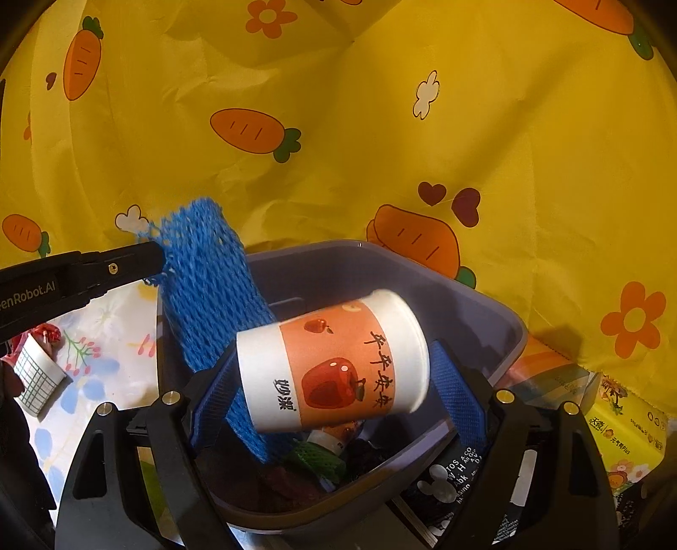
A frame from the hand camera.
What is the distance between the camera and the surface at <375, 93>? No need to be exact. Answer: roughly 33 cm
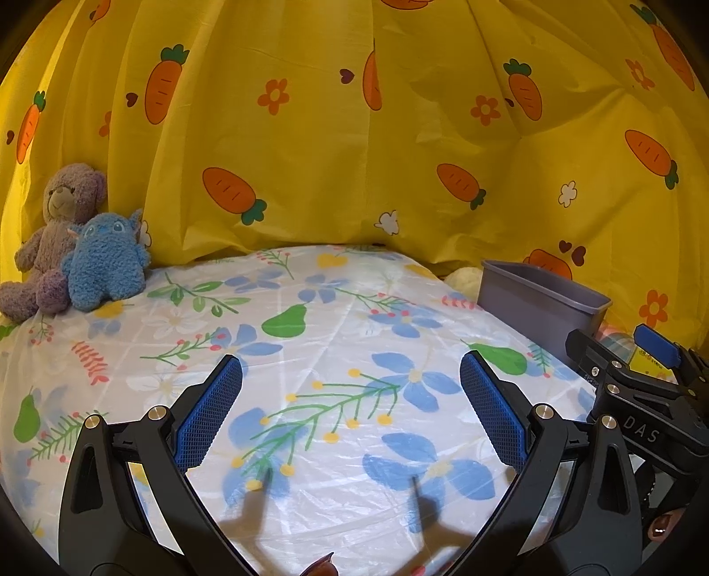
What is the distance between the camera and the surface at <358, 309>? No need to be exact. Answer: roughly 40 cm
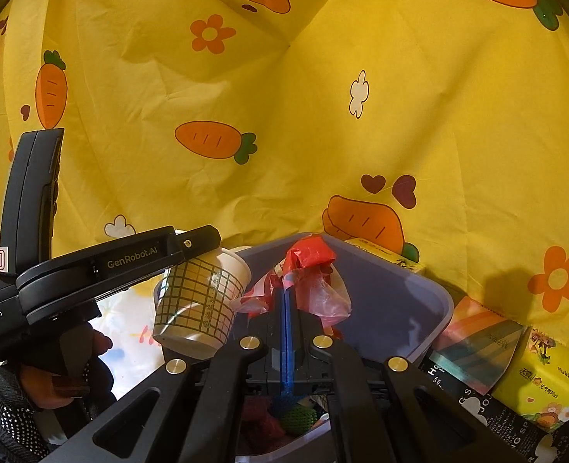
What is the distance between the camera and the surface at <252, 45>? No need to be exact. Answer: roughly 35 cm
